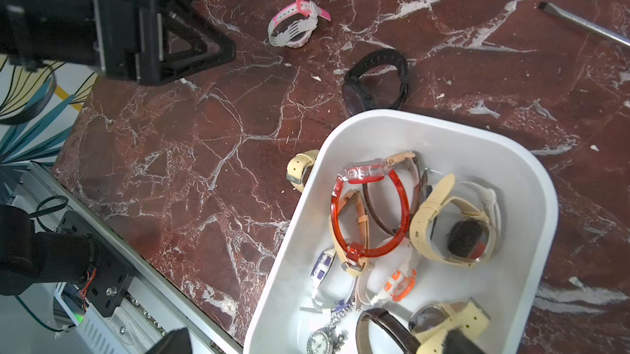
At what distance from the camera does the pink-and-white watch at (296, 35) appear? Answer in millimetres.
332
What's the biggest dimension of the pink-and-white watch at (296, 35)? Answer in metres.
0.07
